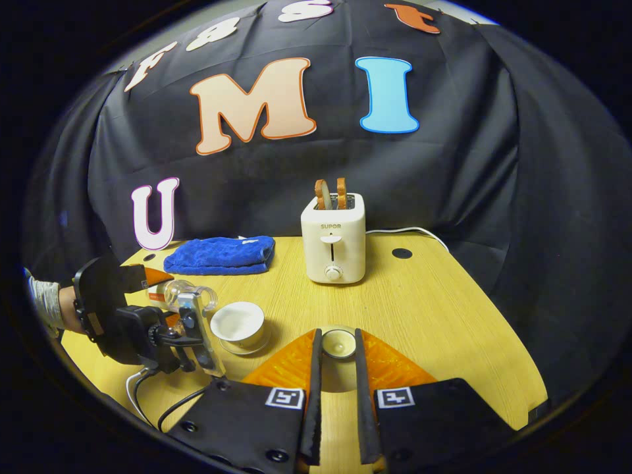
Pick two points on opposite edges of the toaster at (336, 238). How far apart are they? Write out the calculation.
True size ~ 12.3 cm
Edge pixels: (302, 238), (365, 238)
Size in the image = 365 - 302 = 63 px
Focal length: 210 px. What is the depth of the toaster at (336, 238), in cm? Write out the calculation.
Distance = focal length * true size / size in the image = 210 * 12.3 / 63 = 41.0 cm
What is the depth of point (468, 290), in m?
0.393
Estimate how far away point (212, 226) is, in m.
0.698
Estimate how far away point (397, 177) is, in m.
0.579
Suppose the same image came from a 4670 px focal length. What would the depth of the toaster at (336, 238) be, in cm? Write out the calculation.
Distance = focal length * true size / size in the image = 4670 * 12.3 / 63 = 911.8 cm
